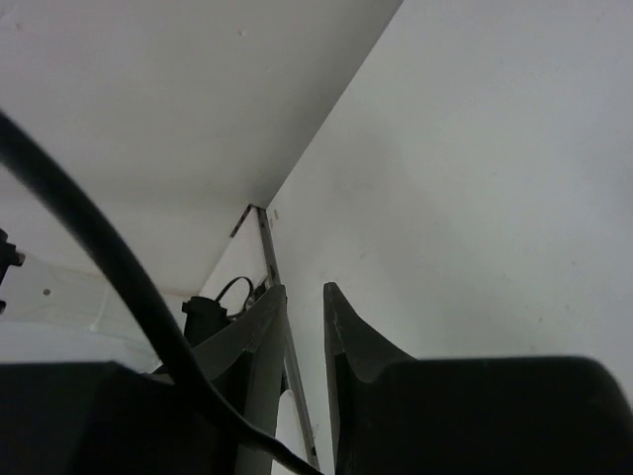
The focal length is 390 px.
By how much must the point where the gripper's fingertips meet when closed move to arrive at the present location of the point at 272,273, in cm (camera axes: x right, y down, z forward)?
(-6.9, 3.5, 48.6)

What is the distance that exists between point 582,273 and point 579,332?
3.9cm

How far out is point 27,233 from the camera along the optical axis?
0.69m

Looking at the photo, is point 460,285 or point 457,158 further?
point 457,158

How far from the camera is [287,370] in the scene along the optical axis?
20.28 inches

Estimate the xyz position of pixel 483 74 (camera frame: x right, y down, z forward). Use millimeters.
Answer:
(160, -161, 377)

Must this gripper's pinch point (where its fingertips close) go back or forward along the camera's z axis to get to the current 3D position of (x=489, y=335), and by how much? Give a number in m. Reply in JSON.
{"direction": "forward", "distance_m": 0.146}

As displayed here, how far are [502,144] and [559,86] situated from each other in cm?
5.8

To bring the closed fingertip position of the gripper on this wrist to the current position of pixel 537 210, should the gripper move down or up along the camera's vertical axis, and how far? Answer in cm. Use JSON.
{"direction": "up", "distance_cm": 4.2}

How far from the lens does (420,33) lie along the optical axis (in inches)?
19.05

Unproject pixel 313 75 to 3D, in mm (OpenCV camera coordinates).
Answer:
(-9, -284, 672)

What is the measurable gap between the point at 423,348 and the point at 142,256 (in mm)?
663

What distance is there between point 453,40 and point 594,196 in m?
0.26

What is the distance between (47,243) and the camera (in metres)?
0.71

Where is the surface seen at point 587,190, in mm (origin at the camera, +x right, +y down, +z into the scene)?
(184, -34, 266)

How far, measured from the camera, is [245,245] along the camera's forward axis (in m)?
0.76

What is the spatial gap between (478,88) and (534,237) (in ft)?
0.56

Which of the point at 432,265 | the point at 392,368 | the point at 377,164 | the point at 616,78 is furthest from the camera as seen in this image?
the point at 377,164

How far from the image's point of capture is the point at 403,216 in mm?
416

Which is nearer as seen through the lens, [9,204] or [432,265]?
[432,265]

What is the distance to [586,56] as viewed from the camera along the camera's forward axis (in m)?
0.29

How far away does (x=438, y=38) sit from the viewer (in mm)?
451

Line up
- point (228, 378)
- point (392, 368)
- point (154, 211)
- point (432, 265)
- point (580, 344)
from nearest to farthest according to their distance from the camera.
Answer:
point (392, 368) < point (228, 378) < point (580, 344) < point (432, 265) < point (154, 211)

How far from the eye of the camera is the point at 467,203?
349 millimetres

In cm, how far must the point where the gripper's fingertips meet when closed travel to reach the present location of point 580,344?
19.9

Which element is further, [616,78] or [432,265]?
[432,265]

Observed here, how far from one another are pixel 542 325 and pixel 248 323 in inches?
9.44
